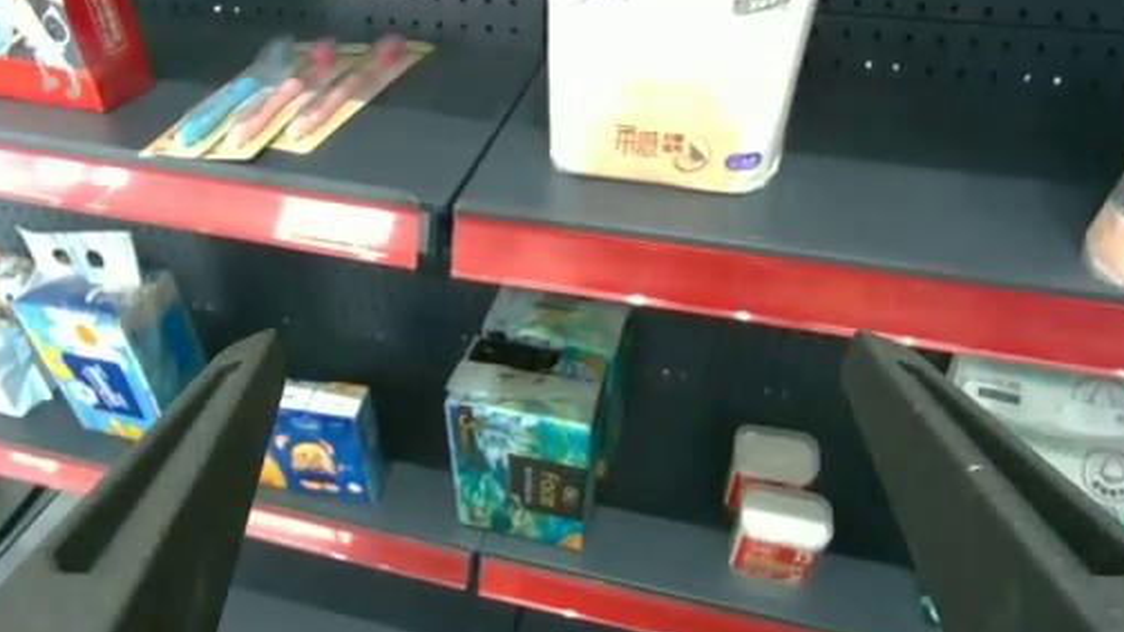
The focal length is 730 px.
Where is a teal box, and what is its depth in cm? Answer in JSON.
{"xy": [115, 336], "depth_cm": 71.2}
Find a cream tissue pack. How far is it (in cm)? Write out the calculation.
Position in the image: (675, 45)
Opposite edges: (550, 81), (794, 81)
Apparent size = 794 - 550 = 244 px
Actual size ≈ 15.1 cm
Distance from the camera = focal length × actual size / apparent size = 730 × 15.1 / 244 = 45.2 cm
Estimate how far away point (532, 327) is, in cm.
69.6
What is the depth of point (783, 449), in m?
0.744
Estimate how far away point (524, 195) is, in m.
0.489
